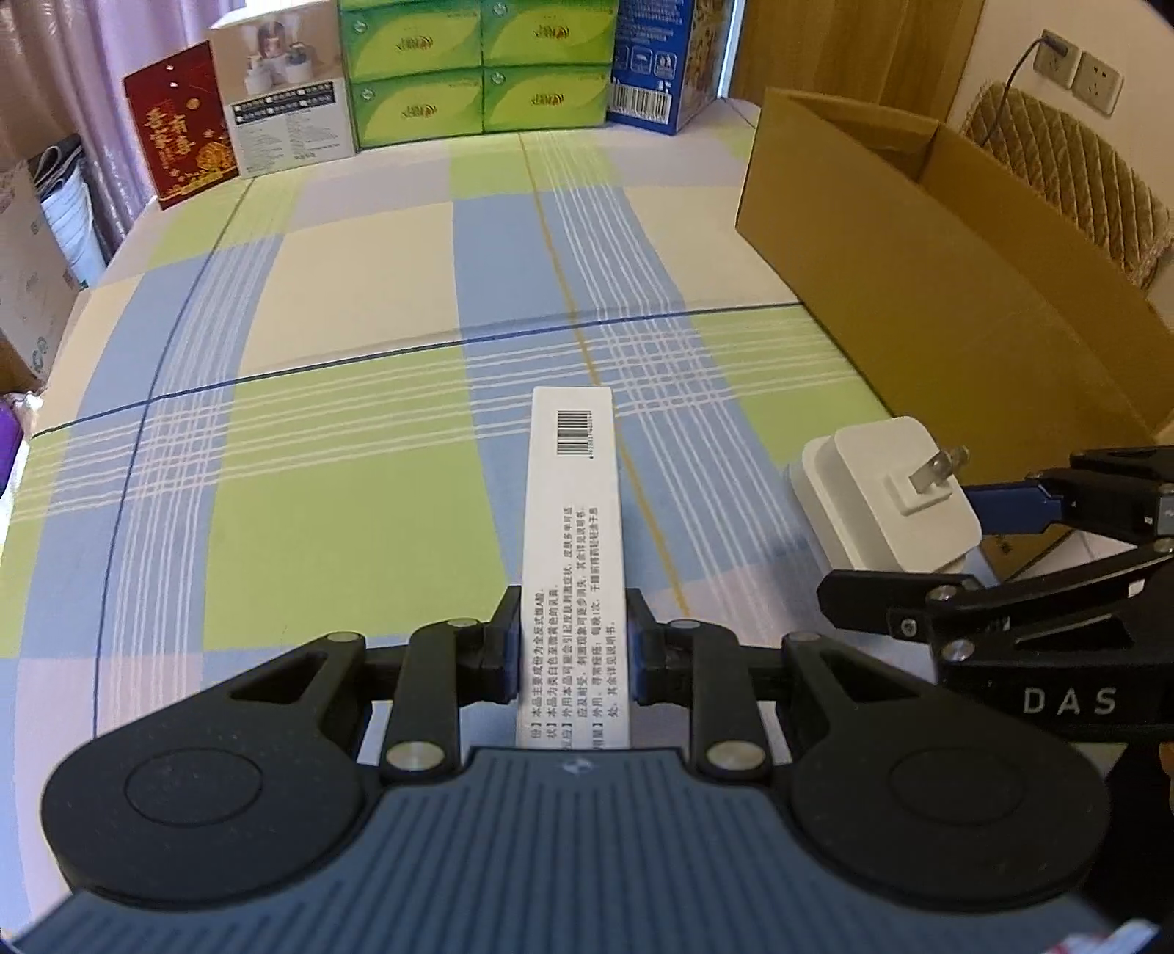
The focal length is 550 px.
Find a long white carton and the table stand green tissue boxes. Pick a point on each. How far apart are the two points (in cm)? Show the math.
Long white carton: pixel (574, 527), depth ≈ 14.2 cm
Table stand green tissue boxes: pixel (478, 64), depth ≈ 41.9 cm
Difference across the image ≈ 41.5 cm
Depth difference = 41.9 − 14.2 = 27.7 cm
Straight-line distance = √(difference across the image² + depth difference²) = √(41.5² + 27.7²) = 49.9 cm
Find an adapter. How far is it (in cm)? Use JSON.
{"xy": [891, 508], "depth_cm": 14.7}
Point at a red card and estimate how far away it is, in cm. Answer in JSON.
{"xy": [179, 119], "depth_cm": 34.6}
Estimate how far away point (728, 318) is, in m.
0.341
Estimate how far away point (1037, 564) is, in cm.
23.9
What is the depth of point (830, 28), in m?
0.539
